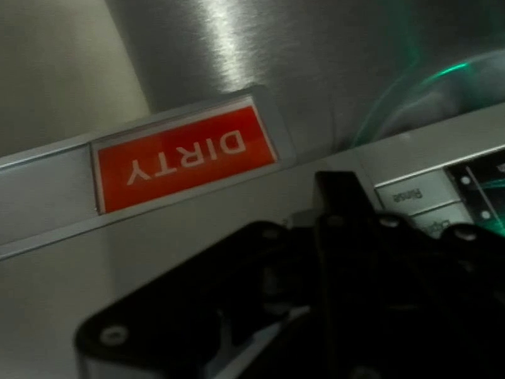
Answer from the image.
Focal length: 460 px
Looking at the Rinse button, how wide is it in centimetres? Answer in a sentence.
The Rinse button has a width of 1.4 centimetres.
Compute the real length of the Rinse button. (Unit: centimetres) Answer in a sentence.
The physical length of the Rinse button comes to roughly 2.8 centimetres.
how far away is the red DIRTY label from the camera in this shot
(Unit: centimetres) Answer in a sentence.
The scene depth at the red DIRTY label is 20.5 centimetres.
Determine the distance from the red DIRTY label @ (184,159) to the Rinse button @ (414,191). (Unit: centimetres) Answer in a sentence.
The straight-line distance between the red DIRTY label and the Rinse button is 9.7 centimetres.
